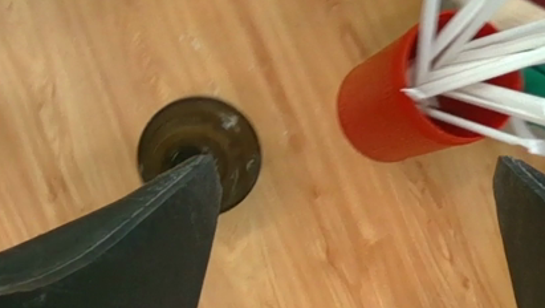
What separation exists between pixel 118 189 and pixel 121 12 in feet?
0.51

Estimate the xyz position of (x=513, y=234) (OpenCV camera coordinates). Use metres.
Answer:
(0.056, 0.019, 0.128)

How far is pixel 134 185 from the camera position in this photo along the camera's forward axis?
0.51 m

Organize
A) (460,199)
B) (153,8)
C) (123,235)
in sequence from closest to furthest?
(123,235), (153,8), (460,199)

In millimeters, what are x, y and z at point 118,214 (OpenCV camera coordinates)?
(-27, 11, 109)

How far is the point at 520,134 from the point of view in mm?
483

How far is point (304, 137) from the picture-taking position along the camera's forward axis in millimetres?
550

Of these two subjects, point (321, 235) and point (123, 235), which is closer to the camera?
point (123, 235)

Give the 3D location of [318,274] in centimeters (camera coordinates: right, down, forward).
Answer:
(4.5, 11.0, 53.8)

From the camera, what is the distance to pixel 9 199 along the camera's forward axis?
490 mm

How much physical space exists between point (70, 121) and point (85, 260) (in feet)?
1.45

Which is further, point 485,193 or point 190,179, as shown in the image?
point 485,193

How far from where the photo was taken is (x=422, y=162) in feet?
1.88

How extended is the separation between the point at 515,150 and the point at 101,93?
16.69 inches

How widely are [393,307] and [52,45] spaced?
0.39 meters

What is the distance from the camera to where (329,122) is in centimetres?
55.7

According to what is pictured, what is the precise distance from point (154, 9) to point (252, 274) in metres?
0.25

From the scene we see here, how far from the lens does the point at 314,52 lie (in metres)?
0.56

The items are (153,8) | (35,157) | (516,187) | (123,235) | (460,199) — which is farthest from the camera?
(460,199)

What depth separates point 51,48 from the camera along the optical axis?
1.670 ft

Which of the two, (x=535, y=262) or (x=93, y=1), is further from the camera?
(x=93, y=1)

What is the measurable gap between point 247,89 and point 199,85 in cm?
4.4

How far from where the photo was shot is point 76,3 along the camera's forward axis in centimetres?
51.7
